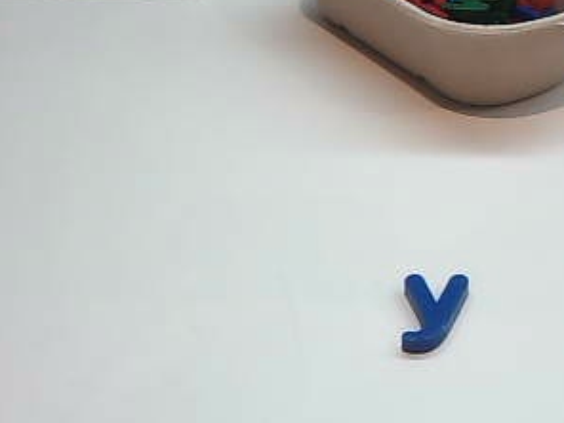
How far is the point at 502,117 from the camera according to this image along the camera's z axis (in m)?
0.386

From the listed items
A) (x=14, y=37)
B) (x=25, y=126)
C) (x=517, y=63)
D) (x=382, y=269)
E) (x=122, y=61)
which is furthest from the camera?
(x=14, y=37)

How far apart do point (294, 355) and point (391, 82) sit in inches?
7.10

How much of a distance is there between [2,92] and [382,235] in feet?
0.719

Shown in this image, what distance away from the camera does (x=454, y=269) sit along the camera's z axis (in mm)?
308

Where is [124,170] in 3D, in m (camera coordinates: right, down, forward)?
(-0.065, -0.018, 0.382)

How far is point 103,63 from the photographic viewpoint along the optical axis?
0.463 meters

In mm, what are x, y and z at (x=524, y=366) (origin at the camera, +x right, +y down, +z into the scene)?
(76, 50, 268)

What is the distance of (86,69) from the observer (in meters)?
0.458

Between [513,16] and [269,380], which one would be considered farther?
[513,16]

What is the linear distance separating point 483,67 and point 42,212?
19.1 centimetres

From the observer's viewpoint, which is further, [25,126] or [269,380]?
[25,126]

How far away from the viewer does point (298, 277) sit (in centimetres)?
31.5

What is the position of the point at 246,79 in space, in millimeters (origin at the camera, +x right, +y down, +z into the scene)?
(-17, -66, 436)

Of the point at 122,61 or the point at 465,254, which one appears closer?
the point at 465,254

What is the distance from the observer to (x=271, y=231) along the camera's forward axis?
0.338 metres

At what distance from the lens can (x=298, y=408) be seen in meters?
0.267

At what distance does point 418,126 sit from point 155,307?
146 millimetres

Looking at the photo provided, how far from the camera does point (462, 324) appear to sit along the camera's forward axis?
0.936ft

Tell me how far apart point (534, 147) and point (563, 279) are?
85 millimetres

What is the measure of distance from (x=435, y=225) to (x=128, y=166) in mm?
136

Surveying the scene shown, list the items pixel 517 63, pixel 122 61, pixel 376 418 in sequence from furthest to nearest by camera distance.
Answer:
pixel 122 61 → pixel 517 63 → pixel 376 418

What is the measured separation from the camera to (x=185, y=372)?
0.935 ft
